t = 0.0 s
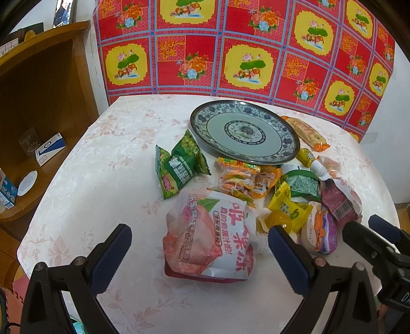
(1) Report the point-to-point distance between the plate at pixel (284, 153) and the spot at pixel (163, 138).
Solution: approx. 17.6 cm
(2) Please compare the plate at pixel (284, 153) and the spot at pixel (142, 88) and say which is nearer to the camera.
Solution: the plate at pixel (284, 153)
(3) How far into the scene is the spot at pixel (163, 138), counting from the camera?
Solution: approx. 23.3 cm
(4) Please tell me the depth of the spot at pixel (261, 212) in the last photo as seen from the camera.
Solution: approx. 16.4 cm
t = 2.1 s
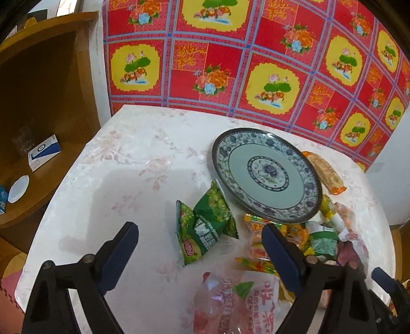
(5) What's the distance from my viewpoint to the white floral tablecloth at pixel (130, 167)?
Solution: approx. 19.6 cm
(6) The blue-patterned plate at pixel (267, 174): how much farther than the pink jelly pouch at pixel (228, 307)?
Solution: approx. 14.3 cm
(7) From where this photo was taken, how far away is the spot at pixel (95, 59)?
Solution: approx. 25.4 cm
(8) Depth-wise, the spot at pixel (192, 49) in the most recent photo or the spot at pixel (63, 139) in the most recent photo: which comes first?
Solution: the spot at pixel (192, 49) in the most recent photo
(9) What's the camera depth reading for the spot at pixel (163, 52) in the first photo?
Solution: approx. 30.4 cm
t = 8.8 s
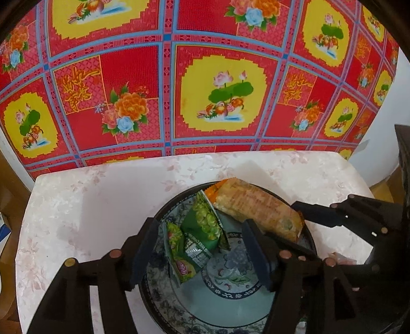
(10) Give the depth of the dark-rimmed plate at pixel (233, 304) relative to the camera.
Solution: approx. 10.5 cm
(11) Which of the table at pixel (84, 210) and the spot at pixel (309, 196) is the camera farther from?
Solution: the spot at pixel (309, 196)
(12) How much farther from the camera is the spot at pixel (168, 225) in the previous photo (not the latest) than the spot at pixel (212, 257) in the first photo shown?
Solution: 5.9 cm
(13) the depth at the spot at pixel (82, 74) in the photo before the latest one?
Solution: approx. 25.0 cm
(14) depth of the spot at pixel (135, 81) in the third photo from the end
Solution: approx. 35.1 cm
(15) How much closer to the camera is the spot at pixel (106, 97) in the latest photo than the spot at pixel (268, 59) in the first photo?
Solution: 14.8 cm
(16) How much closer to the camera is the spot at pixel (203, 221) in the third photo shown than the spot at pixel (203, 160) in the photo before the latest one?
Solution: 10.1 cm
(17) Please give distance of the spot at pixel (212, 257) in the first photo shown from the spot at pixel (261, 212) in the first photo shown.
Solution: approx. 9.0 cm
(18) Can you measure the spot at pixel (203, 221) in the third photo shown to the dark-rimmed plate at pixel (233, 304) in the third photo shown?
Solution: approx. 8.3 cm
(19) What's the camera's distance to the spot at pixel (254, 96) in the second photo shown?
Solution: approx. 31.6 cm
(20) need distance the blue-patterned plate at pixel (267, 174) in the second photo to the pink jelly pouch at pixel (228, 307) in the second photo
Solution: approx. 18.0 cm
